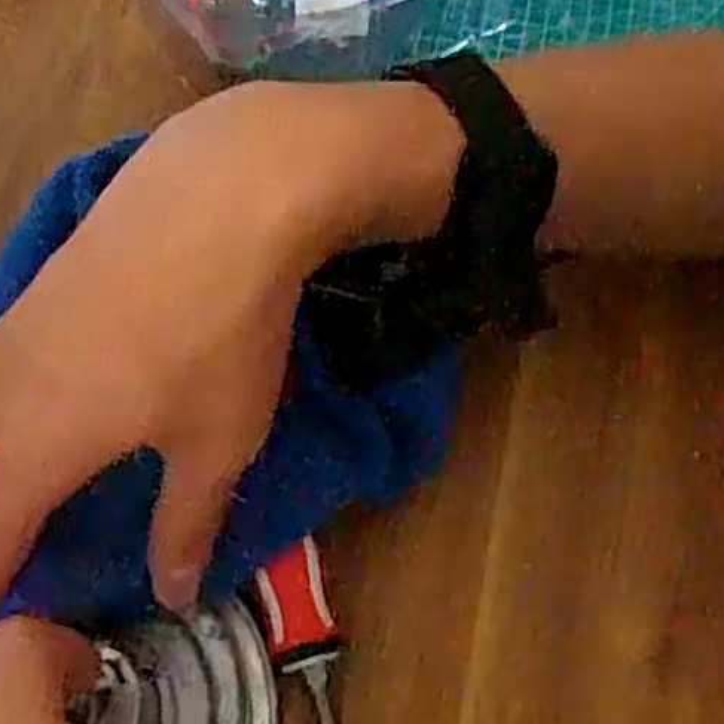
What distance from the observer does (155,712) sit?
298 millimetres

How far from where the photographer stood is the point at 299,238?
0.224 meters

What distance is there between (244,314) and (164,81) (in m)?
0.260

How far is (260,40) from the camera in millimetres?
451

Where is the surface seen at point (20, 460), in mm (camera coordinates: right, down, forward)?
(-91, 26, 242)

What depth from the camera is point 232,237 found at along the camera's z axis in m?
0.219

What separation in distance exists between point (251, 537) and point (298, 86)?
0.477 feet

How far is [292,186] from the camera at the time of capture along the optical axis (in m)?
0.218

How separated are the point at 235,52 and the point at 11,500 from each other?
28.1 centimetres

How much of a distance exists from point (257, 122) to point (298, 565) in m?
0.152

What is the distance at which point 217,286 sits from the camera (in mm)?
223

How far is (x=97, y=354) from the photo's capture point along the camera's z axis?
22.8 centimetres

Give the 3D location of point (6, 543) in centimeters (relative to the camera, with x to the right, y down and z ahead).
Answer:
(-9.8, 5.0, 25.2)

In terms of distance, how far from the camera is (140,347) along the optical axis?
22.7 centimetres

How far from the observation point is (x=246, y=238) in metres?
0.220

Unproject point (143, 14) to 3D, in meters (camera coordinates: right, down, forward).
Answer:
(-0.111, -0.177, 0.446)
